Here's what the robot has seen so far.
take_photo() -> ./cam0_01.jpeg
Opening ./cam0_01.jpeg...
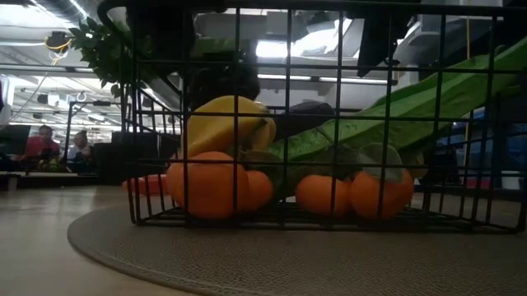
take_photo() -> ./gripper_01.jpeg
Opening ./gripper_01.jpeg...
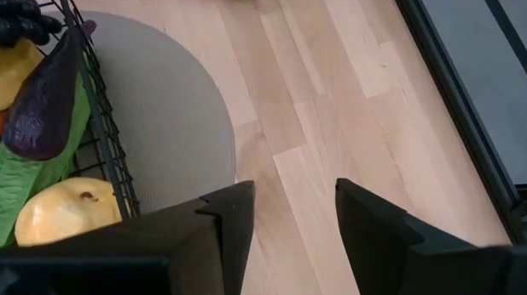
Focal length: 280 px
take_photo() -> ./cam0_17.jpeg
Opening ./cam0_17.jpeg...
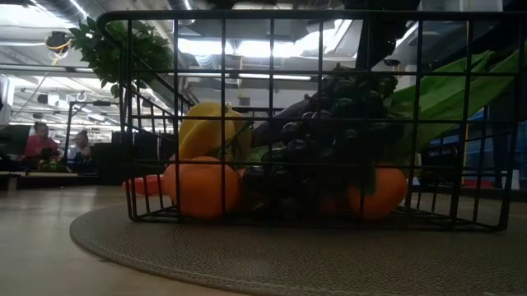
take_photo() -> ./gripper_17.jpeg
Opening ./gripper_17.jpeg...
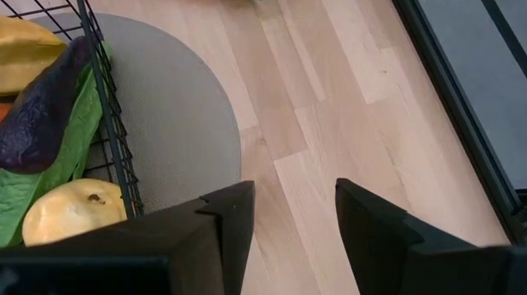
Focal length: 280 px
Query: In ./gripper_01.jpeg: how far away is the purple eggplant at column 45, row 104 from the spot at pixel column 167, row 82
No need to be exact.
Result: 0.15 m
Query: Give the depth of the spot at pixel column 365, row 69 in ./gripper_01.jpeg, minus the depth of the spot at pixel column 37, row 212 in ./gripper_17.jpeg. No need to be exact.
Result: 0.18 m
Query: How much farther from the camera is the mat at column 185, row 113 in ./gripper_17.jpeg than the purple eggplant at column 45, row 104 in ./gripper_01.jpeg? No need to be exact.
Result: 0.14 m
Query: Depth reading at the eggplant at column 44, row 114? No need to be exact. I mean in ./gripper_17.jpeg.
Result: 0.20 m
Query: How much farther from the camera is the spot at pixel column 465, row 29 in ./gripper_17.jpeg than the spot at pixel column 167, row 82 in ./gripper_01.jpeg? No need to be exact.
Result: 0.07 m
